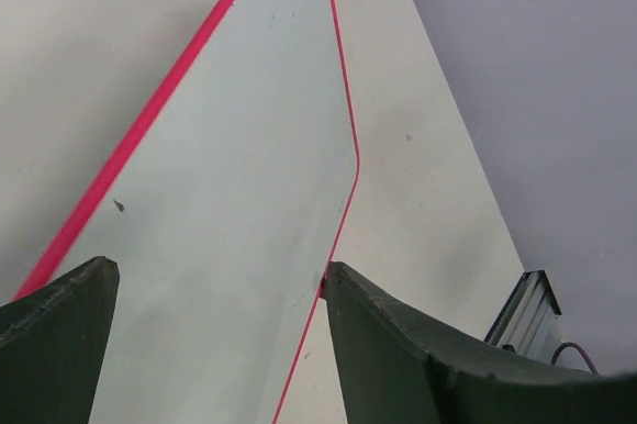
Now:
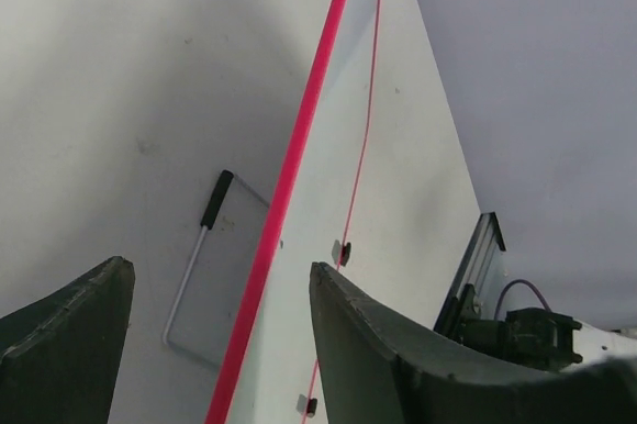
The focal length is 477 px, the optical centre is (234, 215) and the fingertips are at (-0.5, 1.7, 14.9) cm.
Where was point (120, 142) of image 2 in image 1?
[83, 161]
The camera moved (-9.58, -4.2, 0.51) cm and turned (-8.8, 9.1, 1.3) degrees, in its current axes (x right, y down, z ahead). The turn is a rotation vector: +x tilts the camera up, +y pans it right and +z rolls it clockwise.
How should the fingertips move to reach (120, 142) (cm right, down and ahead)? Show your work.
In image 1: (83, 161)
Lens distortion: small
With the camera's turn undone = (83, 161) rotated by (8.8, -9.1, -1.3) degrees = (-14, 83)
Disparity in x = -14 − 120 = -134 px
Pixels from centre = -14 − 234 = -248 px
Depth = (focal length × move right − pixels from centre × move ahead) ÷ disparity = (477 × (-9.58) − (-248) × 0.51) ÷ (-134) = (-4569.66 − (-126.48)) ÷ (-134) = -4443.18 ÷ (-134) = 33.2 cm
Right of the camera = (x − centre x) × depth ÷ focal length = (120 − 234) × 33.2 ÷ 477 = -7.9 cm
Down from the camera = (y − centre y) × depth ÷ focal length = (142 − 215) × 33.2 ÷ 477 = -5.1 cm
Offset = (right, down, depth) − fingertips = (-7.9, -5.1, 33.2) − (-0.5, 1.7, 14.9) = (-7.4, -6.8, 18.3) cm
Between the fingers? no
